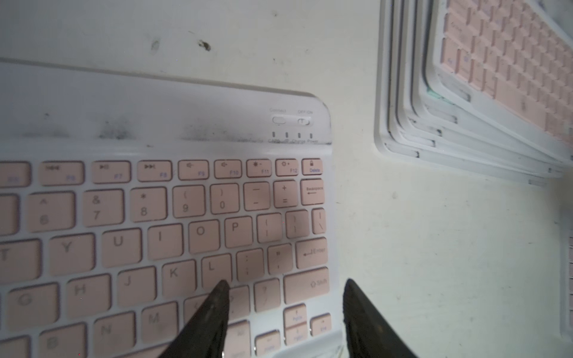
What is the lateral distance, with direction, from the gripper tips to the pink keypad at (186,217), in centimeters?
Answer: 4.7 cm to the left
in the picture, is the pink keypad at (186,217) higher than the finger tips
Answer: Yes
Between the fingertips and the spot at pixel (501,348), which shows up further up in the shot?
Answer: The fingertips
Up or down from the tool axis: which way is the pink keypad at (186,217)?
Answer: Up
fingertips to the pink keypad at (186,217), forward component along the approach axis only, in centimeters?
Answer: Approx. 1.4 cm
